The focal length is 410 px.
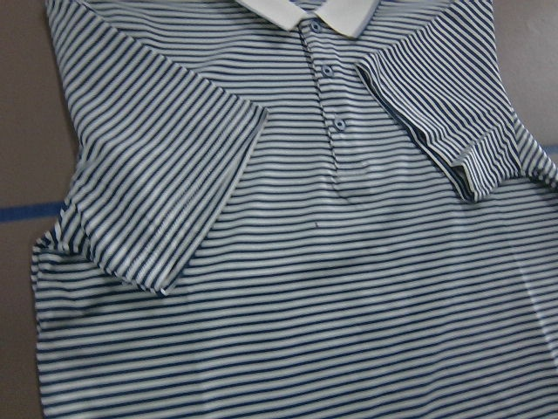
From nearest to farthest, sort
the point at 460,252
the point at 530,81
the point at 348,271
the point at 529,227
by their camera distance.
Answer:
the point at 348,271 < the point at 460,252 < the point at 529,227 < the point at 530,81

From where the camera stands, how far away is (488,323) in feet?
1.076

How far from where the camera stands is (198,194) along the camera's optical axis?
286mm

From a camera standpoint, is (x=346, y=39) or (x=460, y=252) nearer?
(x=460, y=252)

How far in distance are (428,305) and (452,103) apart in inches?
7.81

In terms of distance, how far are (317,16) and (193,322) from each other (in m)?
0.297

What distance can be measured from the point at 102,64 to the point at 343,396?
28.8 centimetres

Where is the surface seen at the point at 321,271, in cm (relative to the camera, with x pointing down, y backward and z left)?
(4.4, -29.6, -3.0)

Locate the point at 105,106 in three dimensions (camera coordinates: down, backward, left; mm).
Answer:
(-75, -287, 123)

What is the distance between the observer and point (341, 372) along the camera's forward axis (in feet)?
0.911

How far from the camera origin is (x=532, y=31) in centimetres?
44.8

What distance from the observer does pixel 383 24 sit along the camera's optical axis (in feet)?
1.335

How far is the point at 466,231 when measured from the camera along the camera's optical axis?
1.157 ft

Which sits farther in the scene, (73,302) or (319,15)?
(319,15)

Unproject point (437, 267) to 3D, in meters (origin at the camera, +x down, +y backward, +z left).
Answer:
(0.045, -0.329, -0.128)

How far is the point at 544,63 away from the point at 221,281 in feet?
1.380

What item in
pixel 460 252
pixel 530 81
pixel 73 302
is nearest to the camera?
pixel 73 302

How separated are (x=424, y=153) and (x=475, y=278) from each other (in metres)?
0.118

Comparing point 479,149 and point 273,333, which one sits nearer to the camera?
point 273,333

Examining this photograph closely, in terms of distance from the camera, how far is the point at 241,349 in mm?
264

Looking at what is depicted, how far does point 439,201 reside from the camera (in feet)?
1.171

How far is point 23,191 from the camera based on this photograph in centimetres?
25.8

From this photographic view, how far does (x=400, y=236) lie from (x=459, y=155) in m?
0.106
